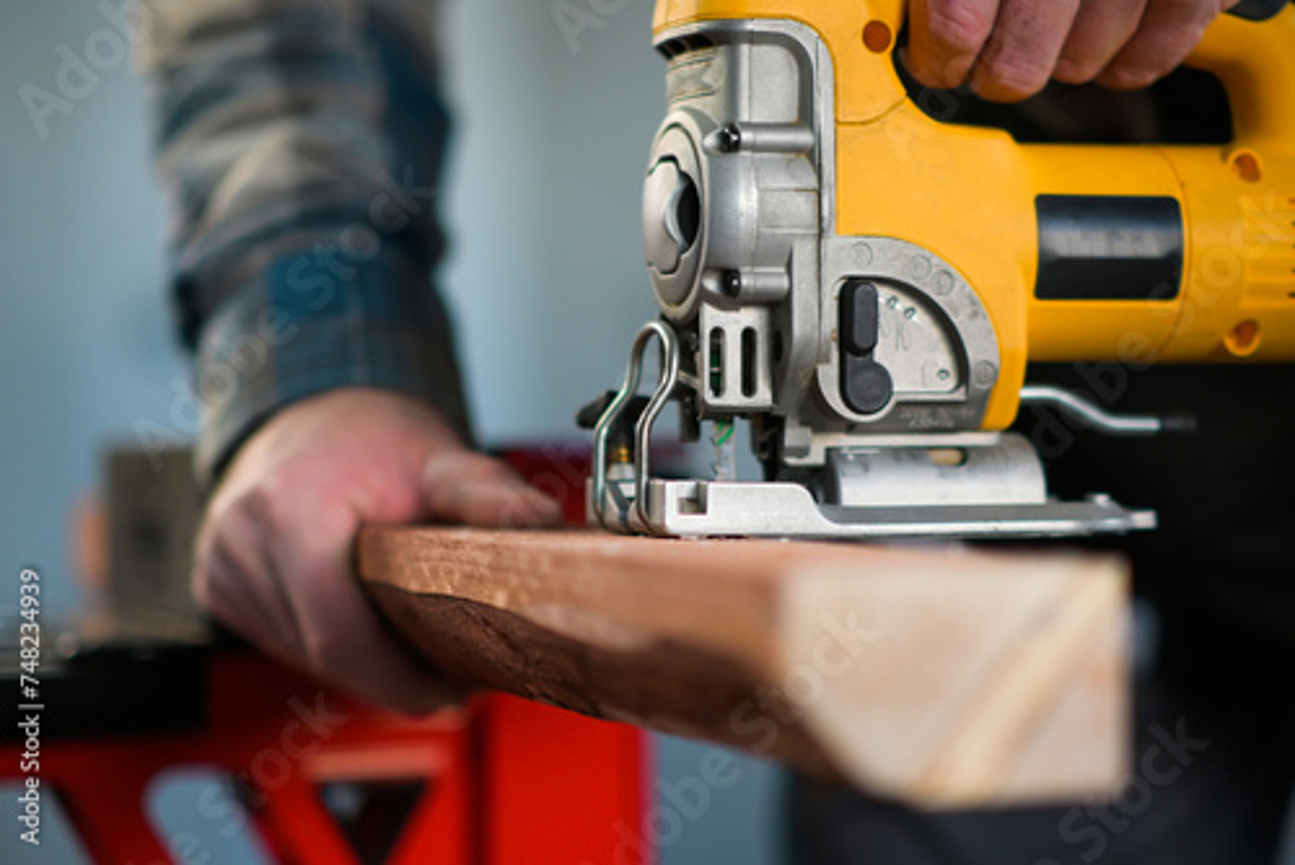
Input: How far is the wooden plank from where the picture was taken, in cm? Answer in JSON.
Output: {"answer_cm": 43.2}
Input: How far is pixel 620,638 from where the picture was taken, in cm? Answer in JSON.
Output: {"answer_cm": 48.6}
Input: How far is pixel 646,519 from where the picture was taken, in cm? Answer in JSON.
Output: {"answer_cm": 61.1}
Input: How far is pixel 1026,744 from where the picture was taken, in cm? Answer in JSON.
Output: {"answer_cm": 43.8}
Input: How far is pixel 1008,27 from where the picture was taken, in cm? Answer in JSON.
Output: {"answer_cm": 62.4}
Input: Checking: how far is the wooden plank at pixel 793,648 from pixel 1026,744, in cm? Answer in JSON.
Output: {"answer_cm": 5.0}
